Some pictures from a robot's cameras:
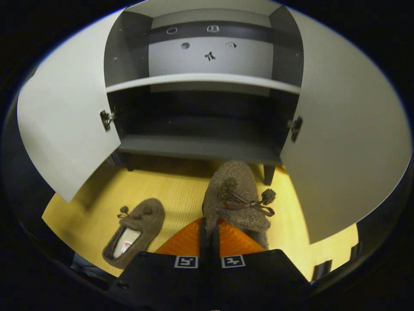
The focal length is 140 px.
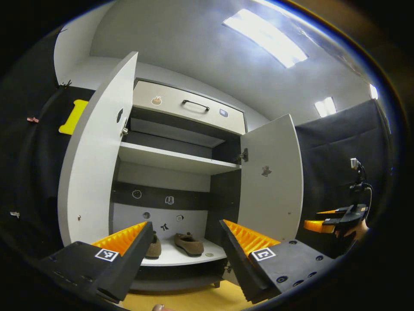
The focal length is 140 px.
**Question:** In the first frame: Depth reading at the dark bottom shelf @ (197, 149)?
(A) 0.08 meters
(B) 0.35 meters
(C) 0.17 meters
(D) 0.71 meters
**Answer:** (B) 0.35 meters

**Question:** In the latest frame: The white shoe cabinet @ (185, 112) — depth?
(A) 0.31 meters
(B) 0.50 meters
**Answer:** (B) 0.50 meters

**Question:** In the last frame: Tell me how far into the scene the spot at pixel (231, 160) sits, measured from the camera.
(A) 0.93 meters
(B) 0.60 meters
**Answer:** (B) 0.60 meters

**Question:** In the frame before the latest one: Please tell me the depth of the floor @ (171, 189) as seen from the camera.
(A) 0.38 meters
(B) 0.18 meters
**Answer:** (A) 0.38 meters

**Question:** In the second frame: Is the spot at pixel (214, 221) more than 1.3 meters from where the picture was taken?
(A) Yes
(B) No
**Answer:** (B) No

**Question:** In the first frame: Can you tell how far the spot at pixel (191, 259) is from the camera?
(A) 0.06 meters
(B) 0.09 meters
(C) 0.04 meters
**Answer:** (A) 0.06 meters

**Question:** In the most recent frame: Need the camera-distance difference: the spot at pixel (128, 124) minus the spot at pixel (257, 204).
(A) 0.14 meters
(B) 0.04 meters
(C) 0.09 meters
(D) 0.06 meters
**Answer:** (A) 0.14 meters

